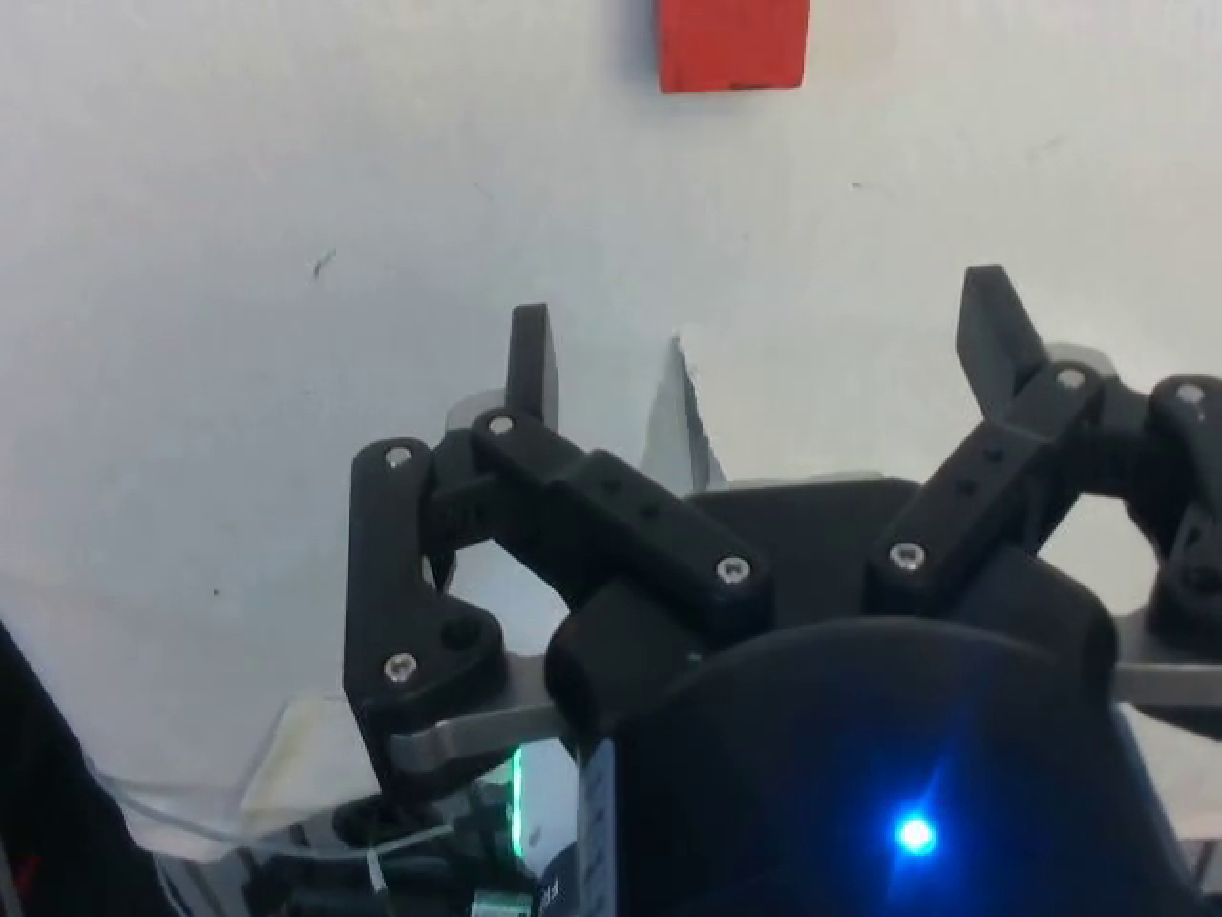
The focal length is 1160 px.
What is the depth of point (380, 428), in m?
0.550
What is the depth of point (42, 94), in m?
0.449
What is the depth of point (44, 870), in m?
0.965
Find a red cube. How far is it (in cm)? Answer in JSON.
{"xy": [732, 44], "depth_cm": 38.9}
